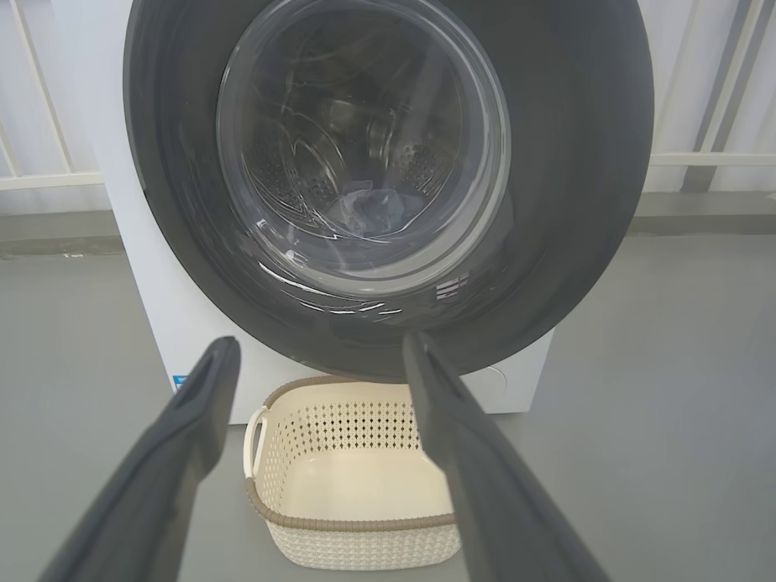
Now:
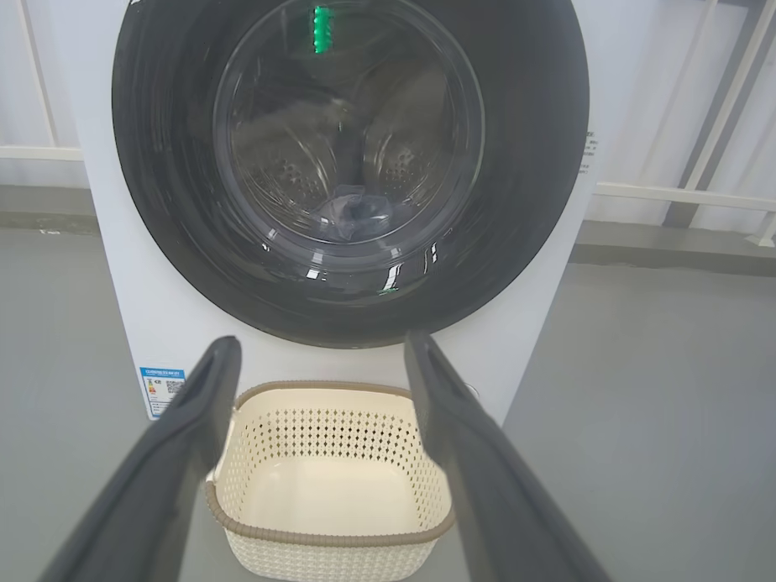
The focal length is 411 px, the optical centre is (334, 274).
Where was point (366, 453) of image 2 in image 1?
[397, 442]
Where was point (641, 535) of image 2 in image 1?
[681, 503]
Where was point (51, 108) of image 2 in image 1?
[64, 136]
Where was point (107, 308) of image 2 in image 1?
[134, 323]
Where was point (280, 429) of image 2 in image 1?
[312, 425]
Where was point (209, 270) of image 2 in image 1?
[229, 276]
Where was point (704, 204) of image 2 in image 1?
[722, 165]
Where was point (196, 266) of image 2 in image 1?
[216, 273]
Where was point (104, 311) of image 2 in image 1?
[132, 326]
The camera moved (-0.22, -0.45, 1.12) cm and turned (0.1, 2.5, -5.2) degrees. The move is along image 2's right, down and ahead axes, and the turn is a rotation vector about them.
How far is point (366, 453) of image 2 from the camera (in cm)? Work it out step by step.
Same point in image 1: (397, 442)
Lens distortion: small
With the camera's turn undone = (397, 442) rotated by (-0.1, -2.5, 5.2) degrees = (363, 446)
Disparity in y = 446 − 453 = -7 px, too small to triangulate
Depth ≈ 59.9 cm
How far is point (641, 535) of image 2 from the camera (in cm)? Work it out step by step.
Same point in image 1: (681, 503)
Lens distortion: too large to triangulate
Depth ≈ 52.6 cm
